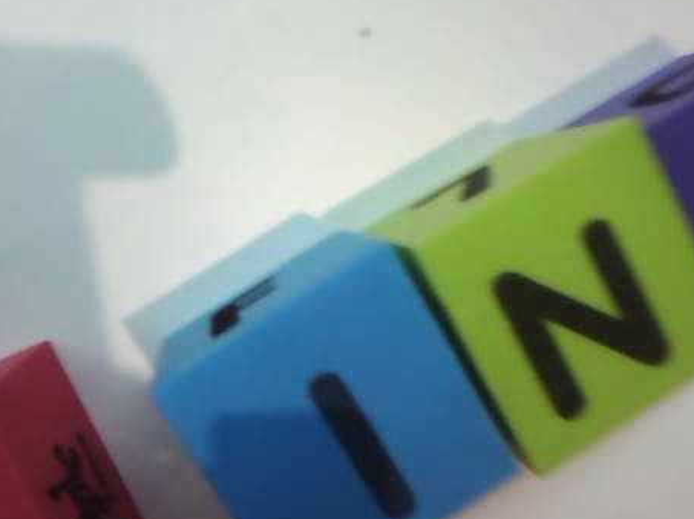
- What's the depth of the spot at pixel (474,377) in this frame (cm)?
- Roughly 13.0 cm from the viewpoint.
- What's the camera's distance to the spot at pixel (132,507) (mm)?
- The depth is 160 mm.
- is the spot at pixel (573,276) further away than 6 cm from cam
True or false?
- true
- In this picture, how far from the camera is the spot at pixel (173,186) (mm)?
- 162 mm from the camera.
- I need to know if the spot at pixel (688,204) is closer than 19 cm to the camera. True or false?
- true
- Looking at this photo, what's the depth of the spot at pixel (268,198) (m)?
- It's about 0.166 m away.
